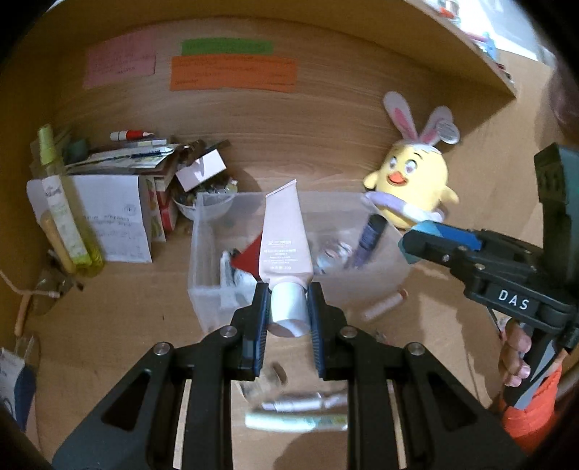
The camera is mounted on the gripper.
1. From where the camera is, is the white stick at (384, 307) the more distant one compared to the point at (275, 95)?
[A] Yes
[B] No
[B] No
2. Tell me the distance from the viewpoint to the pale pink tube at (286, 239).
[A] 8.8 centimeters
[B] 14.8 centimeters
[B] 14.8 centimeters
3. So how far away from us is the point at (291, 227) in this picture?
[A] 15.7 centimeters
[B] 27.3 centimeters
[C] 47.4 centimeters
[A] 15.7 centimeters
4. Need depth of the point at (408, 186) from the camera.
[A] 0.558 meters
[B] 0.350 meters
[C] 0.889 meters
[B] 0.350 meters
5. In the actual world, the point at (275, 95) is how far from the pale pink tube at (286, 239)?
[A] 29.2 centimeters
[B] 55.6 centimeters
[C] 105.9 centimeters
[A] 29.2 centimeters
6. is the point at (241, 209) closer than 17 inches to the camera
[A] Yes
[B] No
[A] Yes
